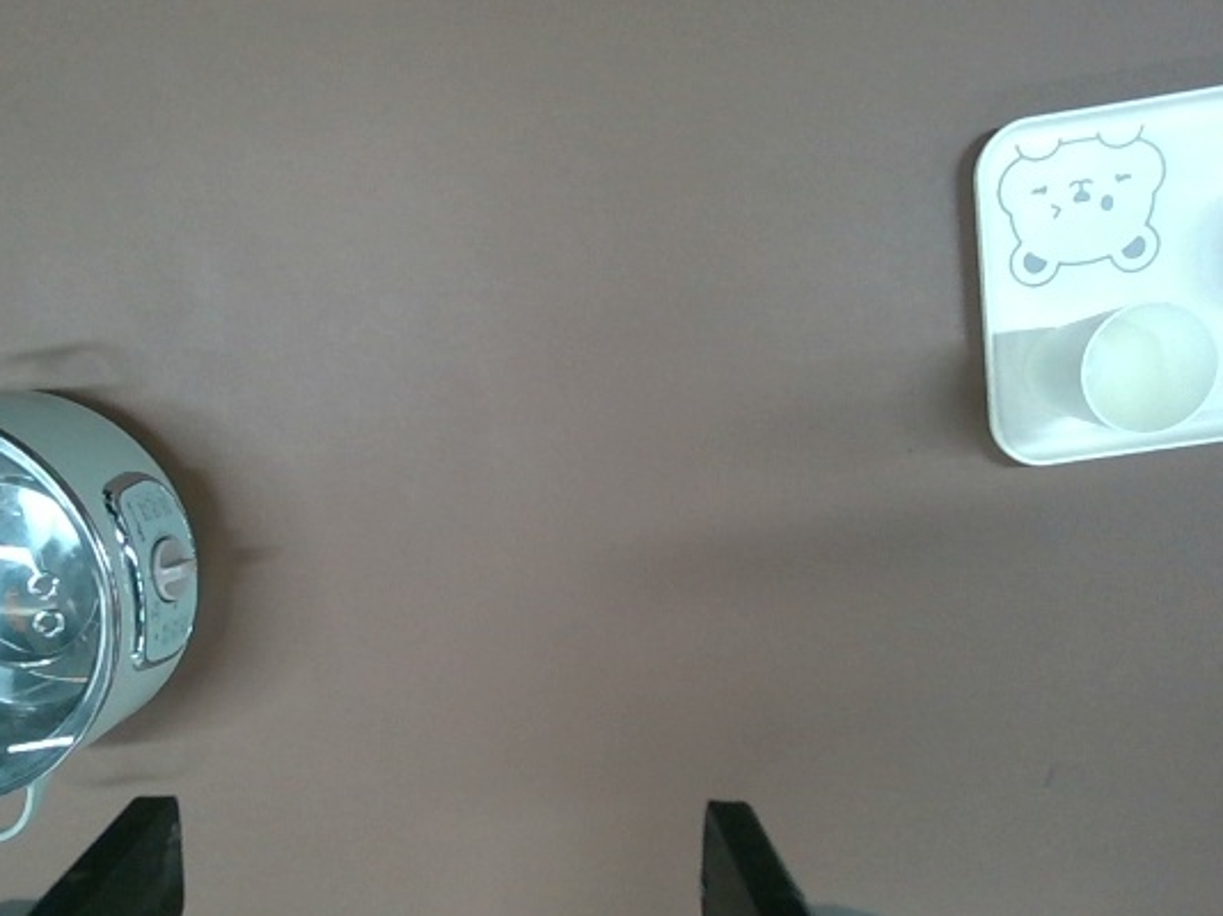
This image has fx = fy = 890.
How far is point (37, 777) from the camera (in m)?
0.528
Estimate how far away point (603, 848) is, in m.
0.654
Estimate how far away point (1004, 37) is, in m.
0.556
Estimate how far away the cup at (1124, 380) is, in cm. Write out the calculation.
True size: about 7.7 cm
Endpoints: (1124, 308), (1124, 429)
Size in the image = 429 - 308 = 121 px
Depth = focal length * true size / size in the image = 890 * 7.7 / 121 = 56.6 cm
